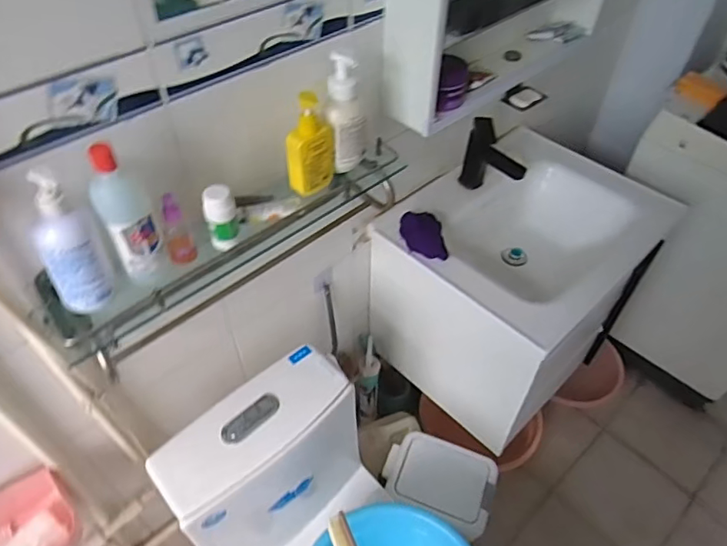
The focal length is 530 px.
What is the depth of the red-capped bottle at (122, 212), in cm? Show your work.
Endpoints: (91, 144), (158, 278)
Physical size ≈ 18.6 cm
Size in pixels = √((158 − 91)² + (278 − 144)²) = 150 px
Distance = focal length × physical size / size in pixels = 530 × 18.6 / 150 = 65.7 cm
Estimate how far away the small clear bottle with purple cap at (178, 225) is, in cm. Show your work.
Endpoints: (165, 193), (187, 264)
Physical size ≈ 10.1 cm
Size in pixels = √((187 − 165)² + (264 − 193)²) = 74 px
Distance = focal length × physical size / size in pixels = 530 × 10.1 / 74 = 72.3 cm
